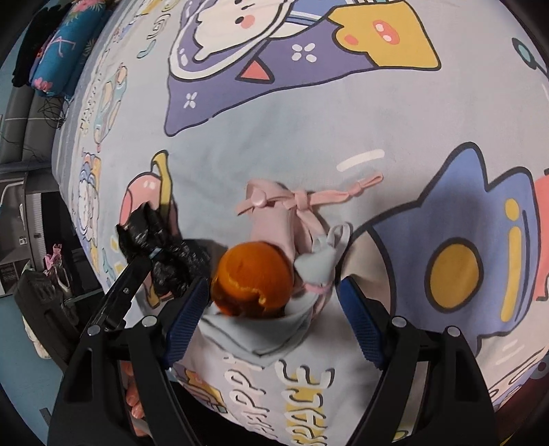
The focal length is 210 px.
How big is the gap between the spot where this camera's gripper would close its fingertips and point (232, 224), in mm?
53

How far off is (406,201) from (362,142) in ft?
0.137

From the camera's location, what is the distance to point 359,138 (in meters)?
0.108

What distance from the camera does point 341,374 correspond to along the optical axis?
124 mm

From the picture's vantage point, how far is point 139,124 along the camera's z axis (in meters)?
0.206

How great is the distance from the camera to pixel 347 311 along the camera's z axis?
105 millimetres

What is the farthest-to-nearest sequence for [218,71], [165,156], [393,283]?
[165,156], [218,71], [393,283]

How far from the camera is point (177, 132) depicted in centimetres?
17.3

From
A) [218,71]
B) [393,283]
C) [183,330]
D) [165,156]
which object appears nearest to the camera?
[183,330]

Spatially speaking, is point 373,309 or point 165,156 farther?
point 165,156

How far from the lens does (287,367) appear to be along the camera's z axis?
0.469 ft

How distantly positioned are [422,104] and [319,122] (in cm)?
6.7

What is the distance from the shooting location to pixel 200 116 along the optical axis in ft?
0.518

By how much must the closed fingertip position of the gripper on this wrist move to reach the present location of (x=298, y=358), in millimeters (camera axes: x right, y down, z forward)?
(17, 68, 8)

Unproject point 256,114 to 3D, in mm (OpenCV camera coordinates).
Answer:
(-13, -76, 135)

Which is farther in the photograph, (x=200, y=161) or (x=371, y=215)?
(x=200, y=161)

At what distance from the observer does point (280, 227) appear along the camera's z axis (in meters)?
0.109

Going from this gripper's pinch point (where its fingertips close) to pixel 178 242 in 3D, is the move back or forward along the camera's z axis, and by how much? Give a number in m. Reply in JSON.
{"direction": "forward", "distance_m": 0.040}

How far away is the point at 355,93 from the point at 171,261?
0.191 metres

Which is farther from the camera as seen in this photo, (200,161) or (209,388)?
(209,388)

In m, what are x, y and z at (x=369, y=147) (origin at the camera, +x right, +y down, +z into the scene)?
(0.054, -0.043, 0.106)

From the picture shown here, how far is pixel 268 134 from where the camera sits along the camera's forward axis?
0.132 meters

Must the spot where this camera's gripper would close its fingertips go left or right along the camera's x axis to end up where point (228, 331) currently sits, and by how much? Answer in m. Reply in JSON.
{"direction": "left", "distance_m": 0.031}

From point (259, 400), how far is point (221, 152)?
0.241 metres

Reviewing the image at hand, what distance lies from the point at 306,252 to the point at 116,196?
28.9cm

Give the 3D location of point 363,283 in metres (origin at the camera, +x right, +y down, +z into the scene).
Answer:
(0.054, 0.036, 0.115)

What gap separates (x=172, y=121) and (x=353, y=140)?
169 mm
